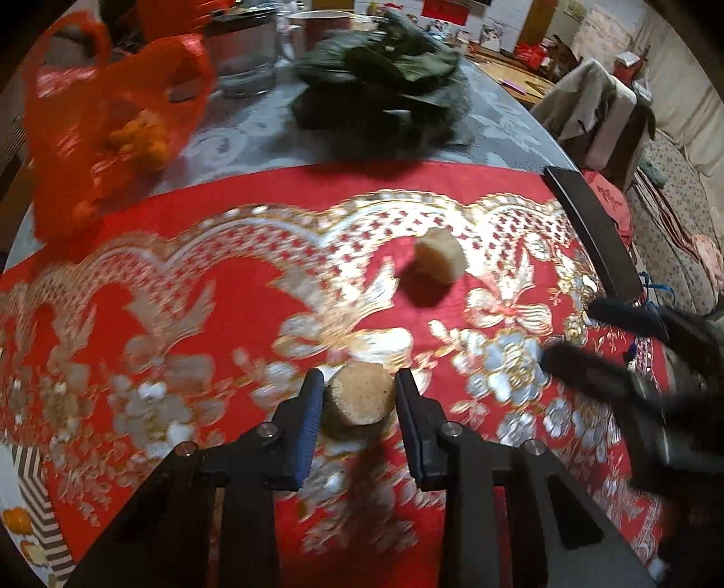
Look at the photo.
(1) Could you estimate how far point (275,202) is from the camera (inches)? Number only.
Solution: 6.8
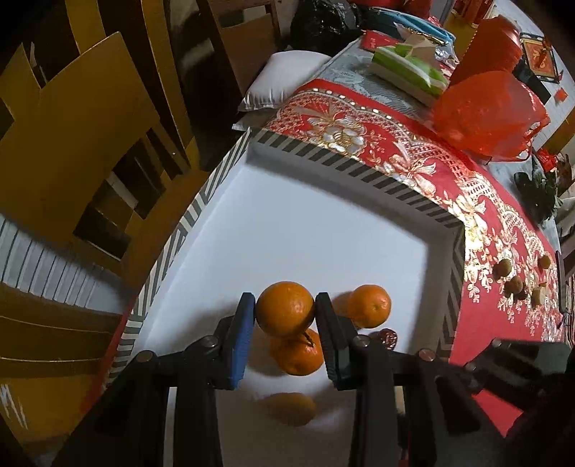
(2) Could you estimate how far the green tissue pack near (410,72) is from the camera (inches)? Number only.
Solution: 10.4
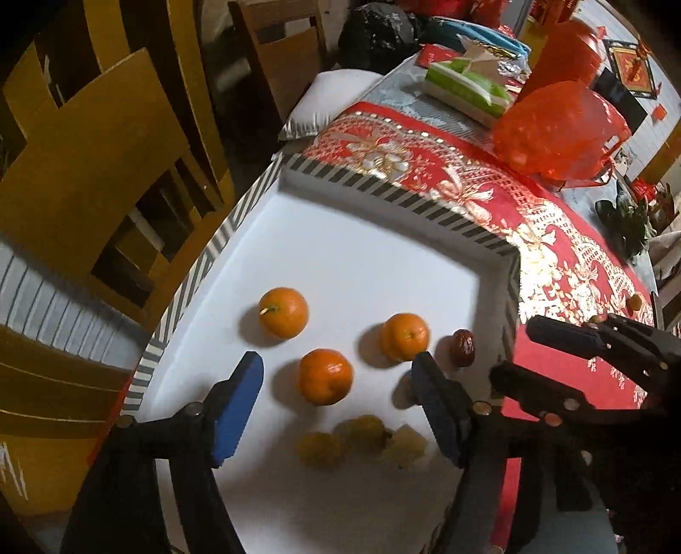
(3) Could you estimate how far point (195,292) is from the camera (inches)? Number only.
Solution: 6.4
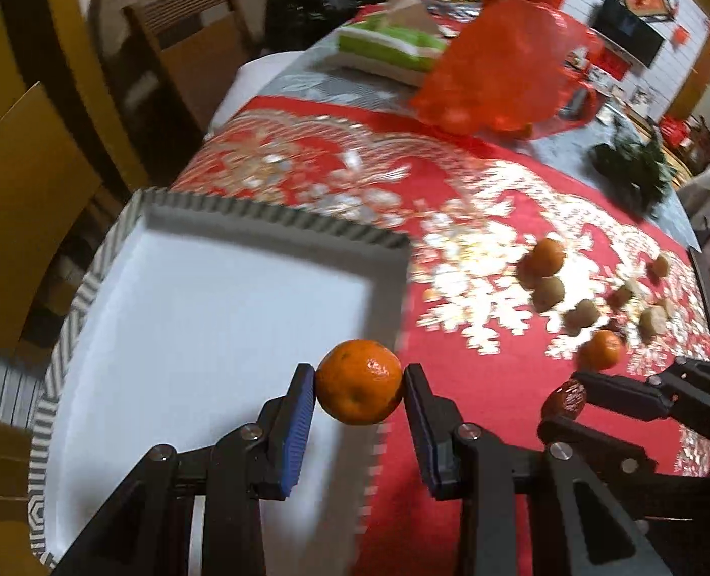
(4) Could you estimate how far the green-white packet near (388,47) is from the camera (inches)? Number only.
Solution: 12.6
